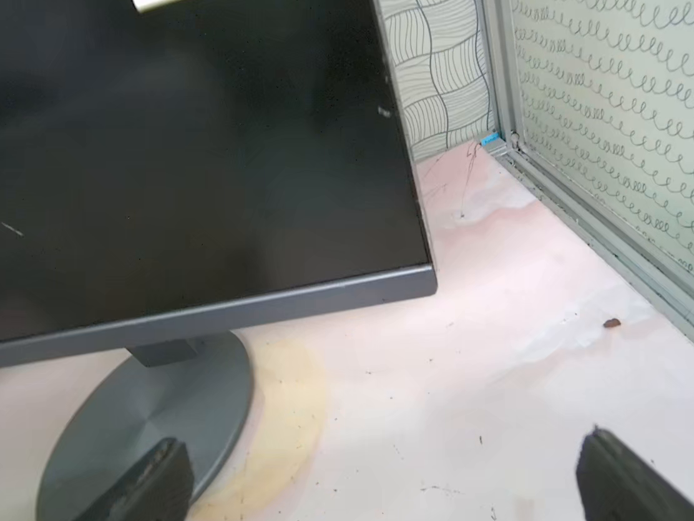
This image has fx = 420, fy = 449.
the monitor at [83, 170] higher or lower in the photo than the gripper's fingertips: higher
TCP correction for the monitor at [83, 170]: left by 13.3 centimetres, up by 2.2 centimetres
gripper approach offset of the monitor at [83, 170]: 11.2 centimetres
